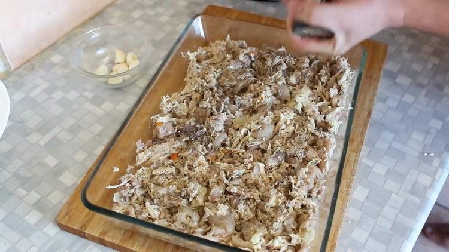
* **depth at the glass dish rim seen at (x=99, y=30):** 1.013 m
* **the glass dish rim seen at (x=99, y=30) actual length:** 0.109 m
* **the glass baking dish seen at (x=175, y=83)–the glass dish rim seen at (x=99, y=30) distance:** 0.150 m
